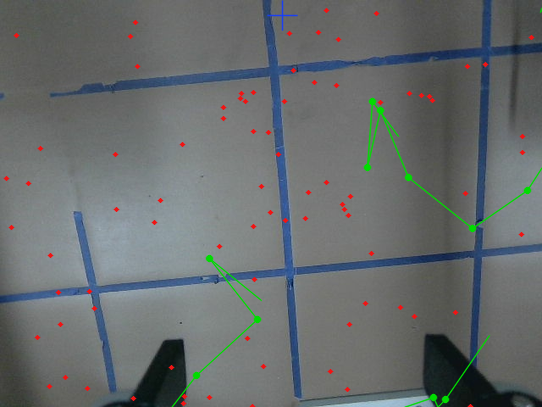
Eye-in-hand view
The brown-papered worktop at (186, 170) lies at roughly 46 cm from the camera.
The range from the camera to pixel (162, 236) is 48 cm.
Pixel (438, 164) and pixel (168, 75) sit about 33 cm from each other.
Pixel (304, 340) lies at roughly 51 cm from the camera.
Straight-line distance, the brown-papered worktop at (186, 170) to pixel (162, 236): 9 cm.
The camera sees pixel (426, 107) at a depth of 45 cm.
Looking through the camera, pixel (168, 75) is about 43 cm away.
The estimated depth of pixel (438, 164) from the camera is 46 cm.
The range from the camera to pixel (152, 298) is 49 cm.
